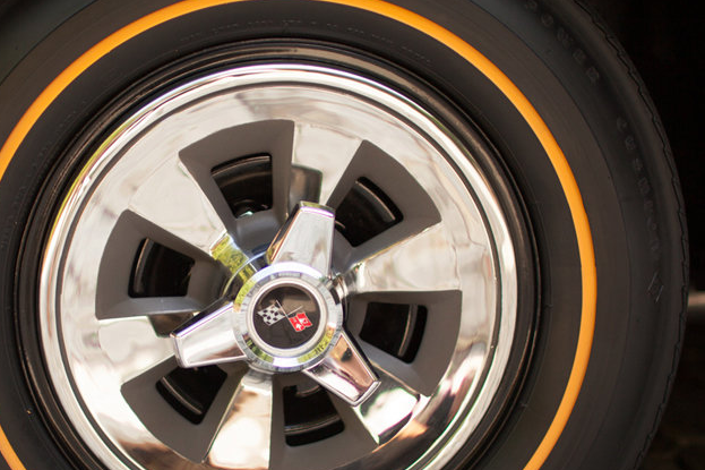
Along the camera's viewing axis, the wheel rim lip located at (x=474, y=381) is 104 centimeters out.
Side to side, the width of the wheel center cap located at (x=286, y=317) is about 9 centimeters.
The chrome wheel located at (x=280, y=298) sits 102 centimeters from the camera.
